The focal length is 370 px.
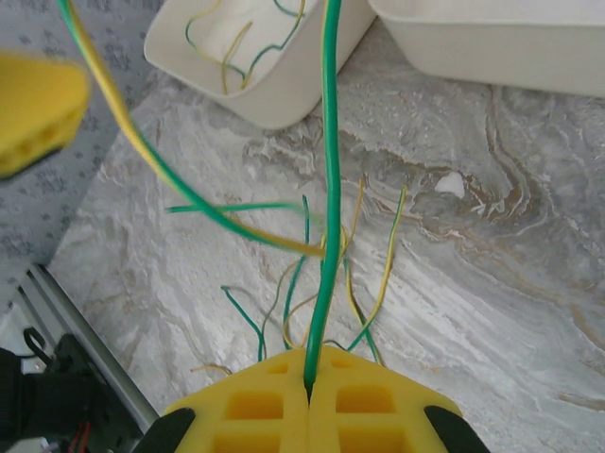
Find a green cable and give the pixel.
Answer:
[329,142]

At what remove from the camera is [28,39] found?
1.705 ft

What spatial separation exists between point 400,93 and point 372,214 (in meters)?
0.11

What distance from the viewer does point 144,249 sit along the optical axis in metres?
0.45

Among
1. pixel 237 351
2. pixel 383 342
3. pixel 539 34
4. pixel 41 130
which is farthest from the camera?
pixel 237 351

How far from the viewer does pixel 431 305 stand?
0.25m

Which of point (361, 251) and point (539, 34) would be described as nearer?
point (539, 34)

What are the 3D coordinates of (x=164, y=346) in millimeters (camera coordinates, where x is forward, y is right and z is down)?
(373, -141, 122)

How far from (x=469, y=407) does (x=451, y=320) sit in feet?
0.17

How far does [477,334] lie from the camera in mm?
226

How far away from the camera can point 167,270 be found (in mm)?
408

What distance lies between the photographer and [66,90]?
156 millimetres

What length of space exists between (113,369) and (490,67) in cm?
45.3

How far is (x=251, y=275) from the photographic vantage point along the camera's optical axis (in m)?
0.34

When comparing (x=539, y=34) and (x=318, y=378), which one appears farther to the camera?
(x=539, y=34)

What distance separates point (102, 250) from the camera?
0.50 meters

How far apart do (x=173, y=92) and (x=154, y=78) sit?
7.6cm

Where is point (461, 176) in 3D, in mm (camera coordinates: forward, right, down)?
(262, 113, -36)
